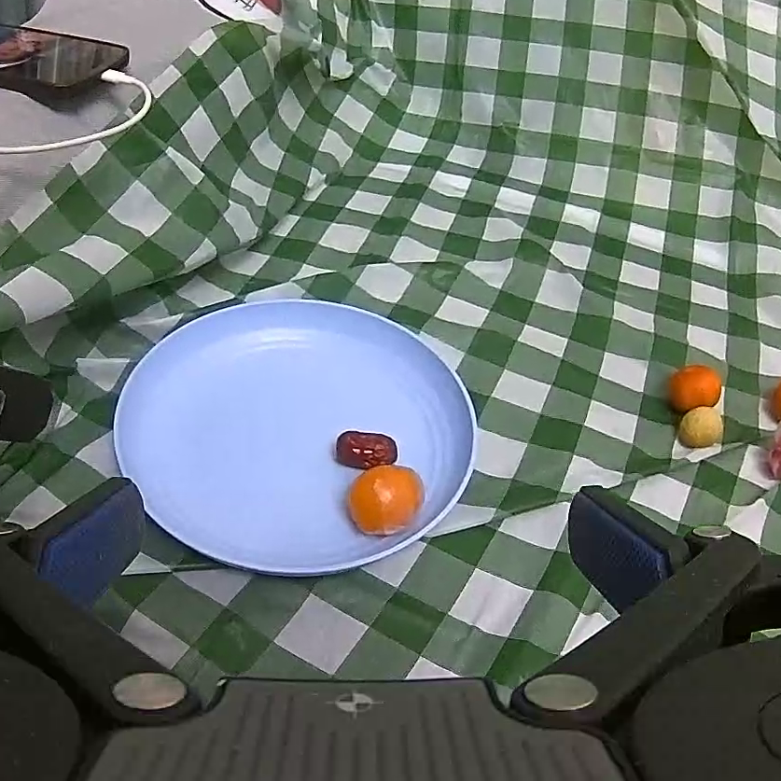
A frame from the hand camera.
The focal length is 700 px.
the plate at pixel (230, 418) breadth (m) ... 0.197
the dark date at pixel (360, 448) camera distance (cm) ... 36.8
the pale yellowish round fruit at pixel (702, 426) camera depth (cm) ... 39.4
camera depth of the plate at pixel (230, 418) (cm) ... 39.6
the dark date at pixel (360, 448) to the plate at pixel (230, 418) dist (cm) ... 8.1
